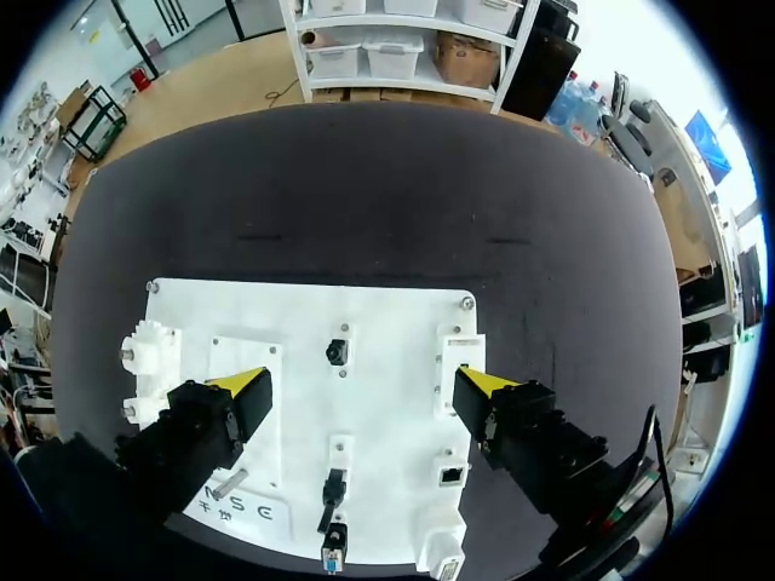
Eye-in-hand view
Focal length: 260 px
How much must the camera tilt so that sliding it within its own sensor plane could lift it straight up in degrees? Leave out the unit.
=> 77
